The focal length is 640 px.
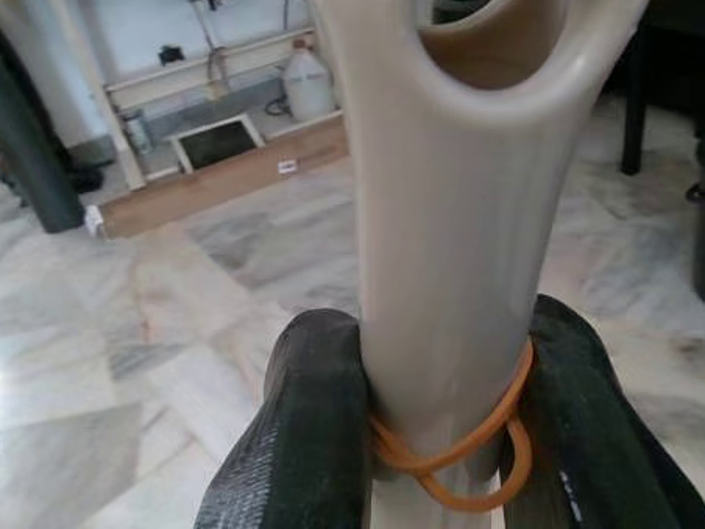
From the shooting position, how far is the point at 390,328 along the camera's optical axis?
0.070 metres

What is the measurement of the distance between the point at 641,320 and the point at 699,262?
5.61 inches

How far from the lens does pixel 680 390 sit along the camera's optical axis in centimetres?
97.3

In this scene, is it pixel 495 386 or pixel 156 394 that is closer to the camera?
pixel 495 386

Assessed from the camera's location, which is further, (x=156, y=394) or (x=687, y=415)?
(x=156, y=394)

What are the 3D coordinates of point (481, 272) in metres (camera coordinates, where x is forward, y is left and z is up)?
(0.064, -0.013, -0.001)

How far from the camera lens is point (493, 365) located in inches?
2.80

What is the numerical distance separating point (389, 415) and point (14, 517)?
1.164m

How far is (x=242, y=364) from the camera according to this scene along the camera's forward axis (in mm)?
1213

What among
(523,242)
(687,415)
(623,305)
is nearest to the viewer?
(523,242)

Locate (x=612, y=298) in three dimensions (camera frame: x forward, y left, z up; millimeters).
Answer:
(1168, -486, -64)

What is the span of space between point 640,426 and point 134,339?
1370 mm

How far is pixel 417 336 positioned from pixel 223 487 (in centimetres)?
2.5

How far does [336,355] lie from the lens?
7.5 centimetres

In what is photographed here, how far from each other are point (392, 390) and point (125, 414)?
119.9cm

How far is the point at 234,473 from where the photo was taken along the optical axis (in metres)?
0.062

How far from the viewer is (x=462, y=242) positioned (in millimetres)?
62

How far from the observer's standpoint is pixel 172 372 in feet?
4.051

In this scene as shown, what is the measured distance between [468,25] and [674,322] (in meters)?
1.169

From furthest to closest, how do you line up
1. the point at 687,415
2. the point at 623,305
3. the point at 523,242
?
the point at 623,305 → the point at 687,415 → the point at 523,242

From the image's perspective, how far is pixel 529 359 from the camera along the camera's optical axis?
0.075m

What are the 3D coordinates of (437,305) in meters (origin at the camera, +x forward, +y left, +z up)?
(0.066, -0.009, -0.004)
